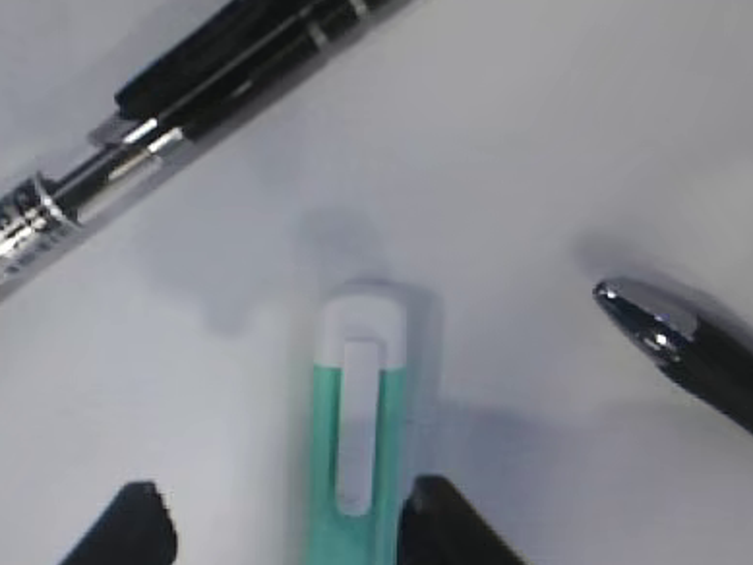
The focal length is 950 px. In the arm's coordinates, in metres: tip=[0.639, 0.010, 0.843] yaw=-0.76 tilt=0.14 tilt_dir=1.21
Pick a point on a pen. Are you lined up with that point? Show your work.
Pen: at (750, 387)
Spot straight below the gripper: (287, 370)
Error right in the image ≈ 0.075 m
Error up in the image ≈ 0.001 m
Image right, in the arm's axes = (cos(yaw), sin(yaw)) = (cos(-0.76), sin(-0.76)) = (0.725, -0.689)
Image up, in the arm's axes = (-sin(yaw), cos(yaw)) = (0.689, 0.725)
Move = error right × image right + error up × image up = 0.075 × (0.725, -0.689) + 0.001 × (0.689, 0.725) = (0.055, -0.051) m
New position = tip + move = (0.639, 0.010) + (0.055, -0.051) = (0.694, -0.041) m
Distance to move = √(0.055² + (-0.051)²) = 0.075 m
Lined up (within 0.02 m)? 0.075 ≥ 0.02, so no
